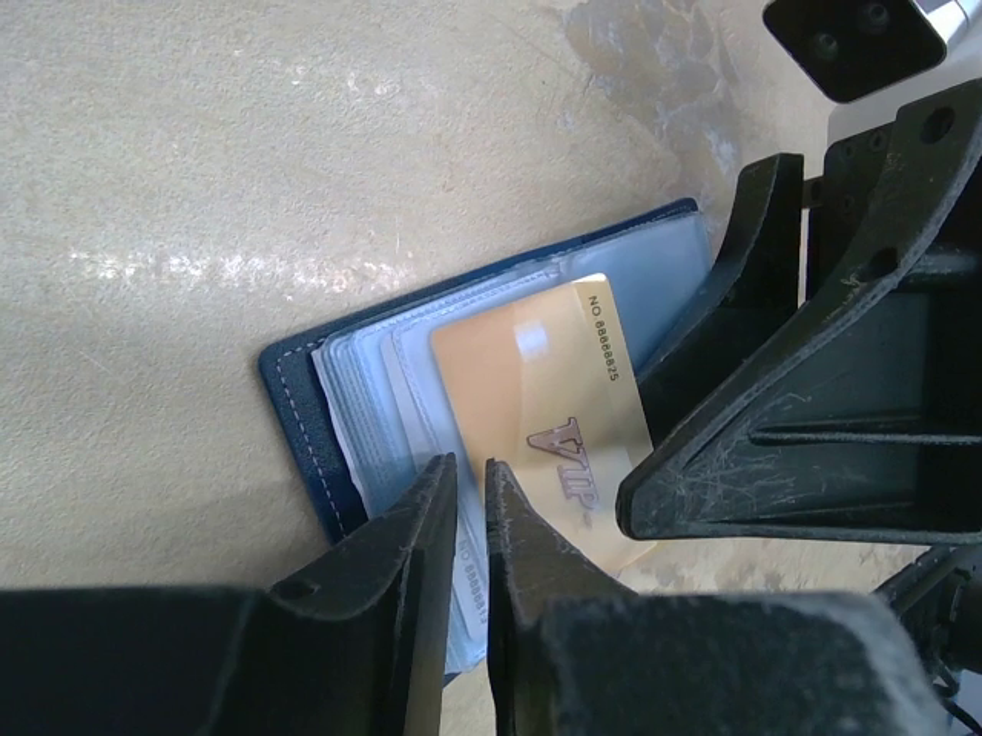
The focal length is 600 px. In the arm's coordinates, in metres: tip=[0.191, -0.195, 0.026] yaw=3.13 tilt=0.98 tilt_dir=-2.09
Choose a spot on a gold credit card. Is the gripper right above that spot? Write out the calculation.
Gold credit card: at (537, 374)
Where the gripper would land: (464, 470)
Offset right in the picture ≈ 0.022 m
Offset up in the picture ≈ 0.023 m
Picture right, in the arm's axes = (cos(yaw), sin(yaw)) = (cos(3.13), sin(3.13)) = (-1.000, 0.012)
Picture up, in the arm's axes = (-sin(yaw), cos(yaw)) = (-0.012, -1.000)
Move = offset right * picture right + offset up * picture up = 0.022 * (-1.000, 0.012) + 0.023 * (-0.012, -1.000) = (-0.022, -0.023) m
New position = tip + move = (0.191, -0.195) + (-0.022, -0.023) = (0.169, -0.218) m
Distance to move = sqrt((-0.022)^2 + (-0.023)^2) = 0.032 m
Lined up (within 0.02 m)? 0.032 >= 0.02, so no
